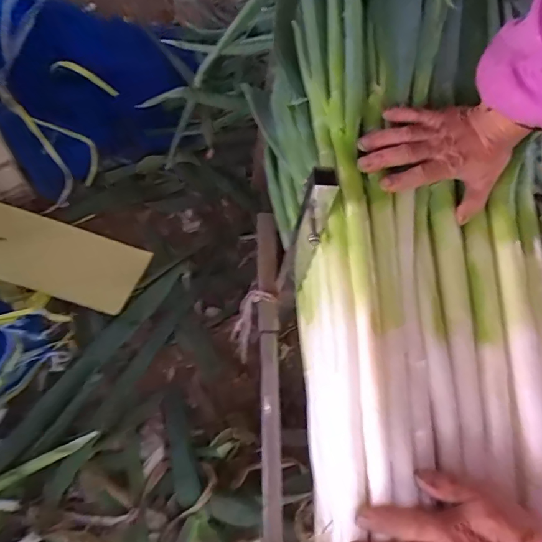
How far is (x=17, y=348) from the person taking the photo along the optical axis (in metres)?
0.67

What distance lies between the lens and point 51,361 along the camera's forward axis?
0.70m

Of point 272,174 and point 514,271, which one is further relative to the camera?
point 272,174

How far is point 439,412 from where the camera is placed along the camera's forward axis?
1.376 ft

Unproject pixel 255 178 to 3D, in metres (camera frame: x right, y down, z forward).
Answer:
(-0.034, -0.202, 0.962)

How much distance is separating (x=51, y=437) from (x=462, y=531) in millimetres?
548

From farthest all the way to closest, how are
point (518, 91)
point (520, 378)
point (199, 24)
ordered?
point (199, 24) → point (520, 378) → point (518, 91)

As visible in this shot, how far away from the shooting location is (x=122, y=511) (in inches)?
23.93

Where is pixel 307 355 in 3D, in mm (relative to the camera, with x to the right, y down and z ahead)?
(45, 105, 563)

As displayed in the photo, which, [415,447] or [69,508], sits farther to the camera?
[69,508]

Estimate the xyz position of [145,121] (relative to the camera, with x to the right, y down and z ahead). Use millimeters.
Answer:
(-266, -317, 931)

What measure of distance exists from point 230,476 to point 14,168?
651 mm

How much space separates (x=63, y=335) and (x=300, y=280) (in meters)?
0.42

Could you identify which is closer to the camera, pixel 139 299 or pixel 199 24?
pixel 139 299

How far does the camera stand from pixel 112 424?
67.7 cm

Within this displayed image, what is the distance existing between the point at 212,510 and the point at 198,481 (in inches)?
1.59

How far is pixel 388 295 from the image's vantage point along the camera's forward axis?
1.440 ft

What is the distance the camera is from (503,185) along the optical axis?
477 mm

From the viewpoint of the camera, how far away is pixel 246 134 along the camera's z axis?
104.1cm

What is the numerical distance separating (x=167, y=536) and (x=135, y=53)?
0.99 metres

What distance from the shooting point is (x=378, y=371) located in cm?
41.3

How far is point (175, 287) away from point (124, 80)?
548 mm

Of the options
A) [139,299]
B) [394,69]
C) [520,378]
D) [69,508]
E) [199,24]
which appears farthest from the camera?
[199,24]
